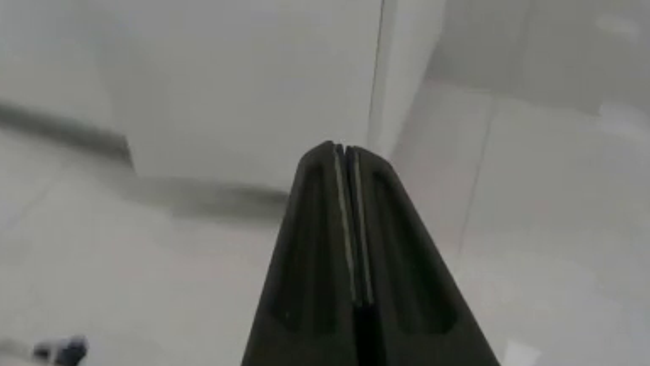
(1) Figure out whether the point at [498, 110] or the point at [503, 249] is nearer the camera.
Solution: point at [503, 249]
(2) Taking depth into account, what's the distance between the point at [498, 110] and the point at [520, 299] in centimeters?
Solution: 53.0
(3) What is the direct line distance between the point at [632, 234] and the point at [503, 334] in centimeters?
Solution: 37.6
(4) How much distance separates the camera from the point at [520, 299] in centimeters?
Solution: 96.1
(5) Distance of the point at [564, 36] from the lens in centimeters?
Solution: 126.9
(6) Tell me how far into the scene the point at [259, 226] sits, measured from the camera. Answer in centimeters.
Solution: 102.6
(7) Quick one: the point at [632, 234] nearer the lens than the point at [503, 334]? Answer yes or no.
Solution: No.
